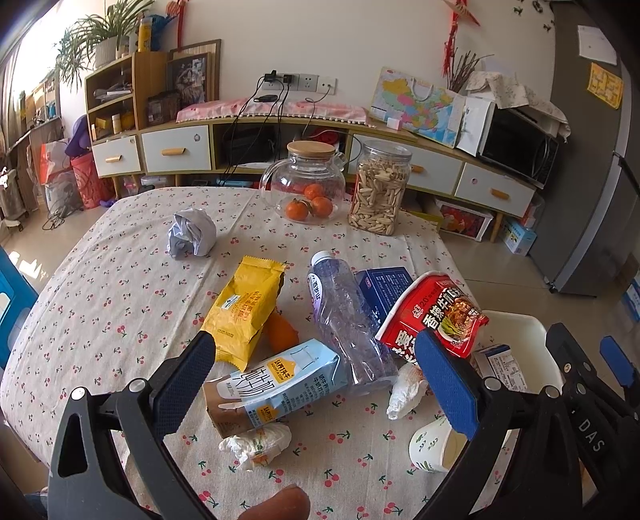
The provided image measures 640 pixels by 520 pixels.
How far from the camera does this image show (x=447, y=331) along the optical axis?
197mm

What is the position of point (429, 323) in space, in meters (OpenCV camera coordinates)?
(0.104, 0.054, 0.203)

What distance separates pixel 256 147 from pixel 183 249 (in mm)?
730

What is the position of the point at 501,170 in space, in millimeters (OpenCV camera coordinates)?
(843, -429, 821)

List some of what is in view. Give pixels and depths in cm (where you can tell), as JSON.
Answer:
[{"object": "blue box", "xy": [383, 288], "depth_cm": 27.5}, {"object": "crushed clear bottle", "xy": [348, 320]}, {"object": "milk carton", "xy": [276, 384], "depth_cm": 18.8}, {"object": "cherry-print tablecloth", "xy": [100, 288]}, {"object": "red noodle bag", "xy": [432, 312], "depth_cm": 21.0}, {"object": "yellow snack bag", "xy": [246, 310], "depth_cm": 23.3}]

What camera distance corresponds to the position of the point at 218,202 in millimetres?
461

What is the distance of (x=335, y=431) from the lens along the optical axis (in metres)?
0.189

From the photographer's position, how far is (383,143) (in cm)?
37.7

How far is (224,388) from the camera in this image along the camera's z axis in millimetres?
180

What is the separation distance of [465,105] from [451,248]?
2.254 feet

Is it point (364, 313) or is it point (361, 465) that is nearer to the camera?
point (361, 465)

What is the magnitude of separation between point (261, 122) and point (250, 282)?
0.775m

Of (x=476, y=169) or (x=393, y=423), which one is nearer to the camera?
(x=393, y=423)

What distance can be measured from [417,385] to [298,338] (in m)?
0.129

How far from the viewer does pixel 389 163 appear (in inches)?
13.91

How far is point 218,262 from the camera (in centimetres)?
33.5

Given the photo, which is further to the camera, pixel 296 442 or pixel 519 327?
pixel 519 327

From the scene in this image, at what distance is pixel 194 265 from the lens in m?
0.326
